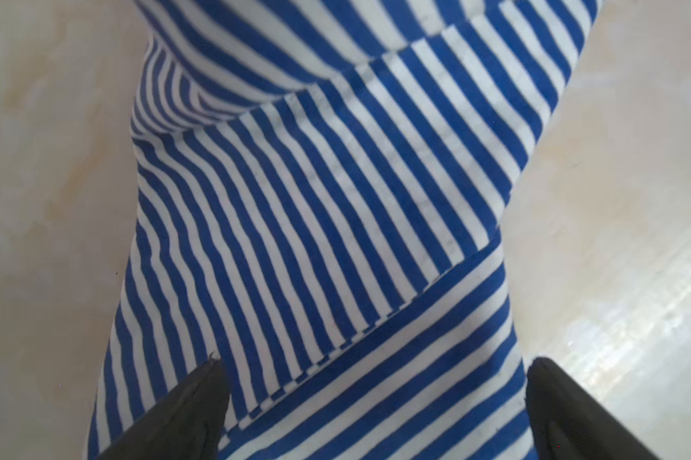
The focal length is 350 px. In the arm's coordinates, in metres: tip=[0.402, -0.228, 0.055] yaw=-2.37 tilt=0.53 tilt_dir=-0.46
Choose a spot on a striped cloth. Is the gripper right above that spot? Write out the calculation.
Striped cloth: pixel (296, 267)
Where the gripper would land: (384, 340)
Gap right in the picture ≈ -0.033 m
Gap up in the picture ≈ 0.025 m
Picture right, in the arm's axes = (cos(yaw), sin(yaw)) = (cos(-2.37), sin(-2.37)) = (-0.717, -0.697)
Picture up, in the arm's axes = (-sin(yaw), cos(yaw)) = (0.697, -0.717)
Move = gap right · picture right + gap up · picture up = -0.033 · (-0.717, -0.697) + 0.025 · (0.697, -0.717) = (0.041, 0.005) m
Target = tip + move = (0.402, -0.228) + (0.041, 0.005) = (0.443, -0.223) m
Distance to move = √(0.041² + 0.005²) = 0.041 m
Lined up (within 0.02 m)? 0.041 ≥ 0.02, so no
